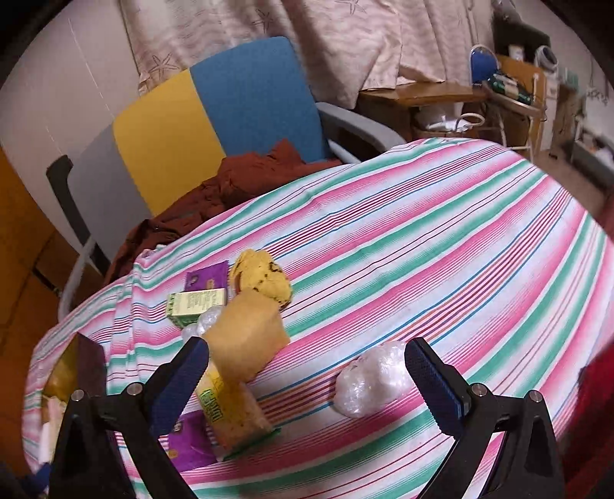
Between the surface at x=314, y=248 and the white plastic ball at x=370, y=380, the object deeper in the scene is the surface at x=314, y=248.
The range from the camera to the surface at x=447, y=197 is 28 centimetres.
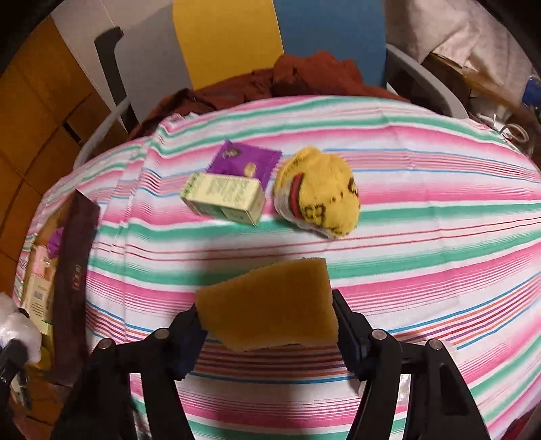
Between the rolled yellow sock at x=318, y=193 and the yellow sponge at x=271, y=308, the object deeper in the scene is the rolled yellow sock.
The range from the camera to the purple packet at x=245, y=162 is 19 centimetres.
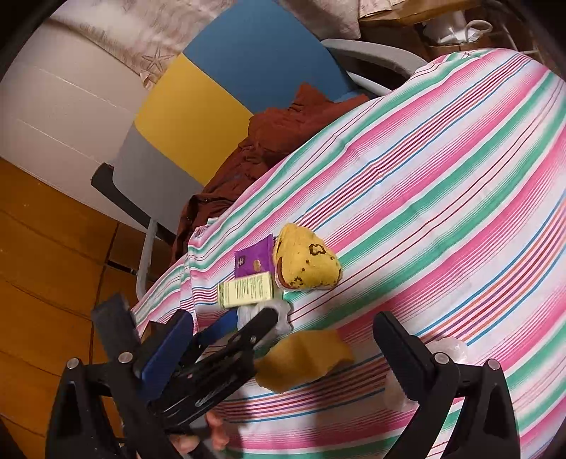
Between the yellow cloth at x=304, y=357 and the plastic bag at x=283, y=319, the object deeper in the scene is the plastic bag.
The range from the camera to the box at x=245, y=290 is 23 centimetres.
